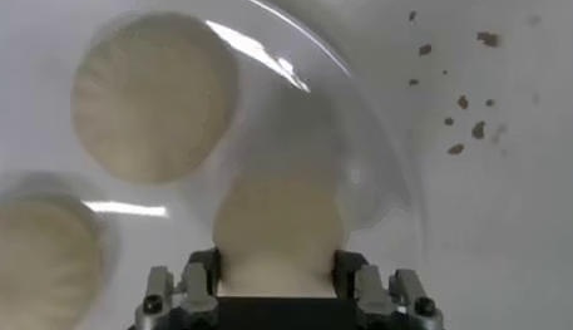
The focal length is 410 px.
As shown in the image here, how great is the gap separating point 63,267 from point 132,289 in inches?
1.98

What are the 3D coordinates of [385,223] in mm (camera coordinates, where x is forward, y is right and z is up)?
(251, 59, -35)

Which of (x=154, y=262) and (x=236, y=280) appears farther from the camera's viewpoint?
(x=154, y=262)

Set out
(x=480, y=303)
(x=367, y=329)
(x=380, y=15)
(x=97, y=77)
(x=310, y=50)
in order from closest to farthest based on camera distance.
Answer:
(x=367, y=329) → (x=97, y=77) → (x=310, y=50) → (x=380, y=15) → (x=480, y=303)

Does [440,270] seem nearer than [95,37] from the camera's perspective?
No

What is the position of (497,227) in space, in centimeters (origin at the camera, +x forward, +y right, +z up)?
(27.4, 13.5, -4.0)

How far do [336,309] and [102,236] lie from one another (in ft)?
0.479

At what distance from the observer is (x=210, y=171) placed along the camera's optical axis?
0.240 m

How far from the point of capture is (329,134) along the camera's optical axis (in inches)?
9.48

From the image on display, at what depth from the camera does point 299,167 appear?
0.245 m

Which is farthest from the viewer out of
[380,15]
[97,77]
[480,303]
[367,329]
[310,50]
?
[480,303]

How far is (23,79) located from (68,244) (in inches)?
3.67

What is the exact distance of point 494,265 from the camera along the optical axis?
0.904 ft

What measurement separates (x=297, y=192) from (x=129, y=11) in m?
0.134

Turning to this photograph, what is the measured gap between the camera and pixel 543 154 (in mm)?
273

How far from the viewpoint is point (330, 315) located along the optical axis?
0.510 feet

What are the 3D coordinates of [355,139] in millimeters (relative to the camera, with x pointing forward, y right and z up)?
(241, 39, 15)

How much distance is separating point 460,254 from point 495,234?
26 mm

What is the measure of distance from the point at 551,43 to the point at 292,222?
7.82 inches

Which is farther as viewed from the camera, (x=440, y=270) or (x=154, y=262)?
(x=440, y=270)

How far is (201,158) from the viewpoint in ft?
0.716

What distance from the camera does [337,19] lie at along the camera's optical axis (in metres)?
0.248

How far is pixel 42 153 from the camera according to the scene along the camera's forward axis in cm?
22.3
